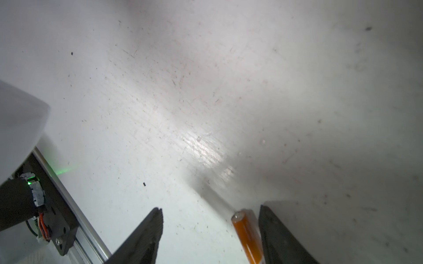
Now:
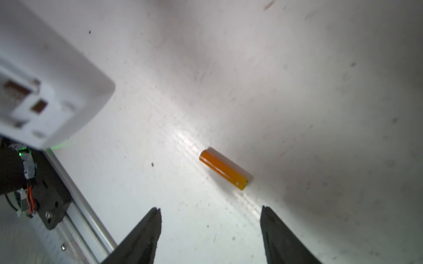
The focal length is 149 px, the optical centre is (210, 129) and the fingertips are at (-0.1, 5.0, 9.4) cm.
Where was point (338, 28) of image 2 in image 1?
out of view
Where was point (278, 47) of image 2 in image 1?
[263, 28]
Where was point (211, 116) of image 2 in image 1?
[197, 124]
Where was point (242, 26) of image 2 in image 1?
[217, 11]
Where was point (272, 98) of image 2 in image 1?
[264, 93]
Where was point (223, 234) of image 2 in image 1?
[227, 261]
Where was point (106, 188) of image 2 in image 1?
[106, 211]
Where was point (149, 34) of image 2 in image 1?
[123, 43]
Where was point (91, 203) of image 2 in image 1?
[95, 227]
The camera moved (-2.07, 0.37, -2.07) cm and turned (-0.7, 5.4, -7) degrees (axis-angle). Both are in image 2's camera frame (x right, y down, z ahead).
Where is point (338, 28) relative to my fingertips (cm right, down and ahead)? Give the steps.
Match in image 1: out of view, so can't triangulate
Depth ≈ 9.5 cm
Right of the camera ≈ 8.2 cm
Down from the camera ≈ -6.1 cm
Offset = (right, down, depth) - fingertips = (8.2, -6.1, 9.5) - (-0.1, 5.0, 9.4) = (8.3, -11.1, 0.1) cm
Is that point where the fingertips would close? no
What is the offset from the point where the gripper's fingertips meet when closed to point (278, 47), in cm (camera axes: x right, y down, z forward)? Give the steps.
Match in image 1: (263, 28)
Lens distortion: small
Without the rotation = (263, 28) rotated by (0.7, -5.4, 7) degrees = (260, 35)
Disparity in x = 260 - 278 = -18 px
Pixels from centre = 260 - 210 = 50 px
Depth = (focal length · move right - pixels from centre · move ahead) / disparity = (149 · (-2.07) - 50 · (-2.07)) / (-18) = (-308.43 - (-103.5)) / (-18) = -204.93 / (-18) = 11.4 cm
Right of the camera ≈ 5.2 cm
Down from the camera ≈ -5.9 cm
Offset = (right, down, depth) - fingertips = (5.2, -5.9, 11.4) - (-0.1, 5.0, 9.4) = (5.3, -10.9, 2.0) cm
Is that point where the fingertips would close? no
